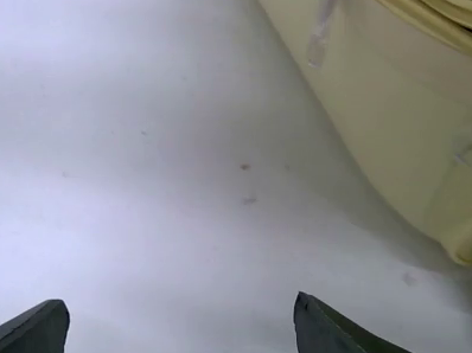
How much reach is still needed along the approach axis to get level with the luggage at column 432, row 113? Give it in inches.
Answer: 2.7 in
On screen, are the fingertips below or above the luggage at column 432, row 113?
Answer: Below
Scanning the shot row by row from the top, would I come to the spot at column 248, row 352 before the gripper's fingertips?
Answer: No
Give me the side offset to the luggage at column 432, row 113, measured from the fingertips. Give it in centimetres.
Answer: Right 9.3 cm
